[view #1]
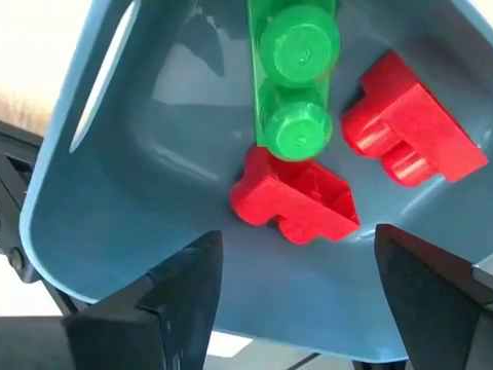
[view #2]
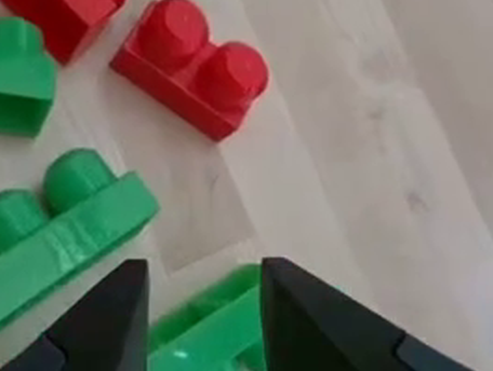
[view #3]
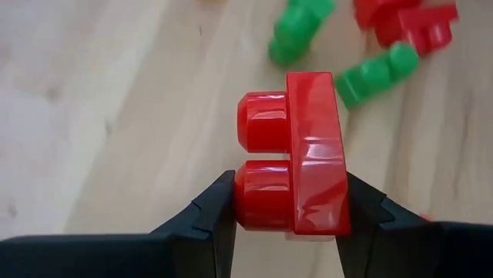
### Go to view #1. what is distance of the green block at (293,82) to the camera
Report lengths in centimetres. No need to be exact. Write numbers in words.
twelve centimetres

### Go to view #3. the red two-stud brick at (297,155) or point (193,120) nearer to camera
the red two-stud brick at (297,155)

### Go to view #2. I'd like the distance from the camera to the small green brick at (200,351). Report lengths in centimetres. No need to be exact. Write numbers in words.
twenty-two centimetres

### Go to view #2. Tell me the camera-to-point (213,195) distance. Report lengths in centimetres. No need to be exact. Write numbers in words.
twenty-eight centimetres

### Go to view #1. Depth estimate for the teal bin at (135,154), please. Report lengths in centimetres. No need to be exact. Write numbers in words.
seventeen centimetres

